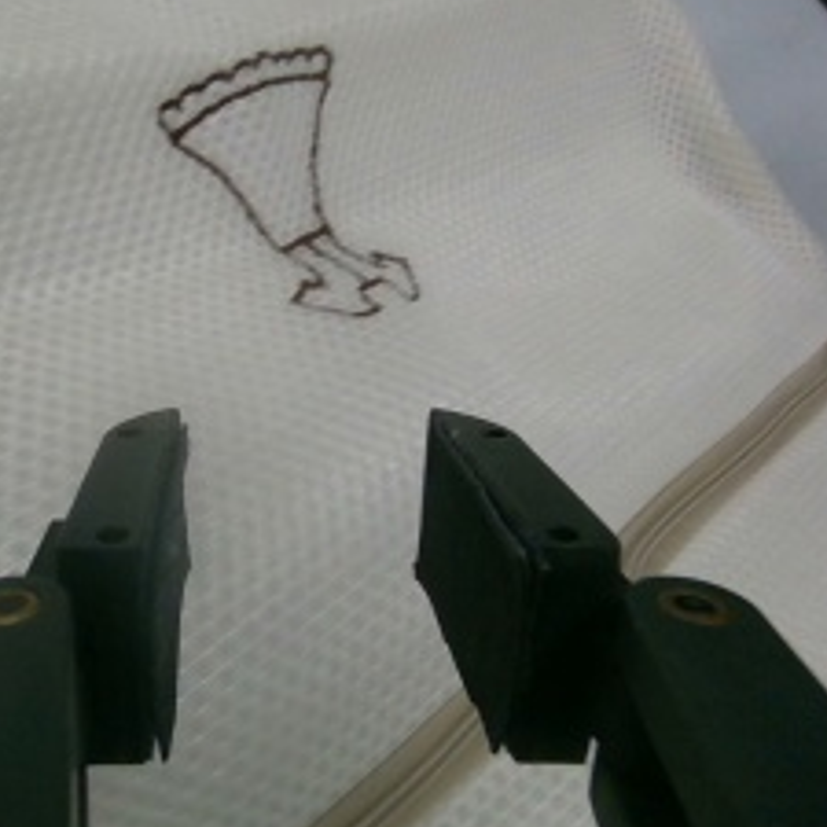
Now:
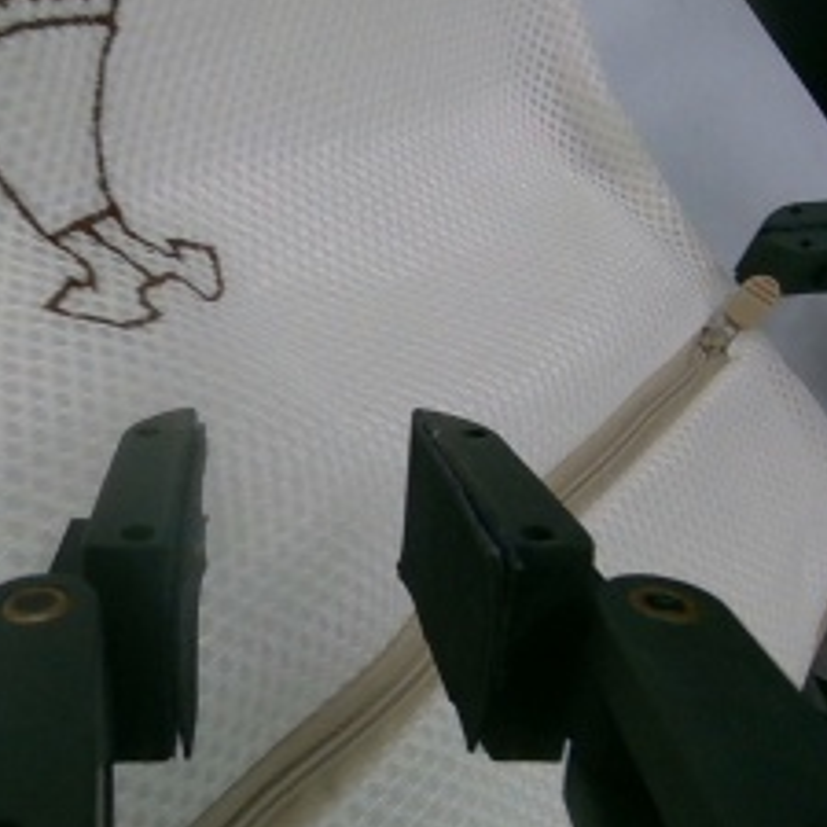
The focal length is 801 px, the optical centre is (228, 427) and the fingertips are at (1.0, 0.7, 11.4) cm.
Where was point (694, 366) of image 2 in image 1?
out of view
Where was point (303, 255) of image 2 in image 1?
[477, 266]
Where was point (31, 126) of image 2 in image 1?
[269, 162]
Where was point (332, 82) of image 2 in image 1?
[487, 116]
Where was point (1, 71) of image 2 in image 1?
[251, 118]
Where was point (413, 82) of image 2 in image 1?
[555, 117]
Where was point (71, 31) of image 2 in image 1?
[298, 86]
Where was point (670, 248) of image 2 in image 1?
[798, 262]
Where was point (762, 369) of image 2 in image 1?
out of view
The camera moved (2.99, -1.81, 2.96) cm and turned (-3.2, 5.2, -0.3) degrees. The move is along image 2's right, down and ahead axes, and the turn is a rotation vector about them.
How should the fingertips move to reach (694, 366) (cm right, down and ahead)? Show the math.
In image 1: out of view, so can't triangulate
Depth ≈ 25.3 cm
Right of the camera ≈ 14.9 cm
Down from the camera ≈ -1.9 cm
From the fingertips = (right, down, depth) - fingertips = (14.9, -1.9, 25.3) - (1.0, 0.7, 11.4) = (13.9, -2.6, 13.9) cm
Between the fingers? no
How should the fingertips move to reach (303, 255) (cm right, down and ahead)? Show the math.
In image 1: (477, 266)
Lens distortion: small
Without the rotation = (477, 266) rotated by (3.2, -5.2, 0.3) degrees = (403, 224)
Disparity in x = 403 - 303 = 100 px
Pixels from centre = 403 - 228 = 175 px
Depth = (focal length × move right - pixels from centre × move ahead) / disparity = (801 × 2.99 - 175 × 2.96) / 100 = (2394.99 - 518) / 100 = 1876.99 / 100 = 18.8 cm
Right of the camera = (x - centre x) × depth / focal length = (303 - 228) × 18.8 / 801 = 1.8 cm
Down from the camera = (y - centre y) × depth / focal length = (255 - 427) × 18.8 / 801 = -4.0 cm
From the fingertips = (right, down, depth) - fingertips = (1.8, -4.0, 18.8) - (1.0, 0.7, 11.4) = (0.8, -4.7, 7.4) cm
Between the fingers? no
